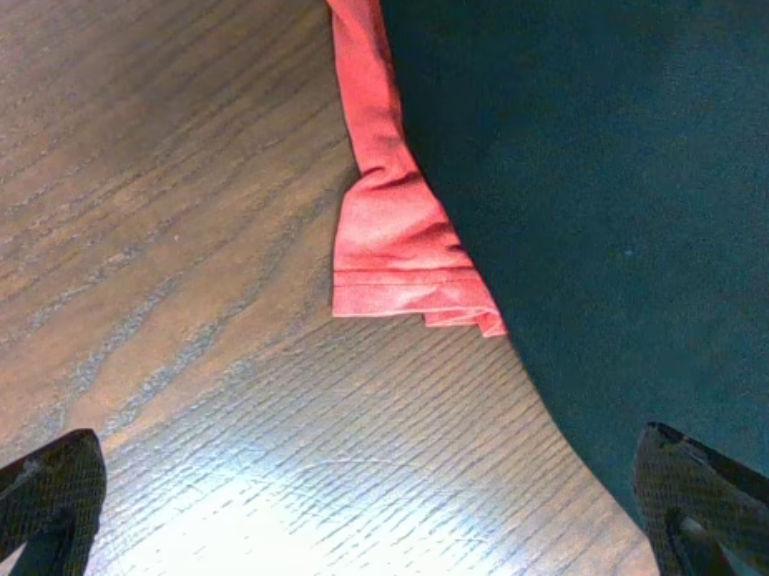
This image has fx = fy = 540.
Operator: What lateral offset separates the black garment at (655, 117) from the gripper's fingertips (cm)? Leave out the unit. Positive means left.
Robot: -12.9
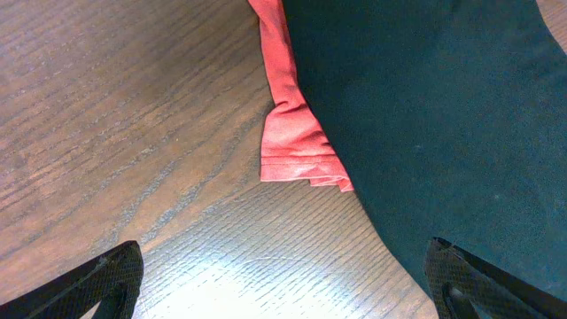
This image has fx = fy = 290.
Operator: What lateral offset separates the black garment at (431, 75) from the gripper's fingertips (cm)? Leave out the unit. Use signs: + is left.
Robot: -12.5
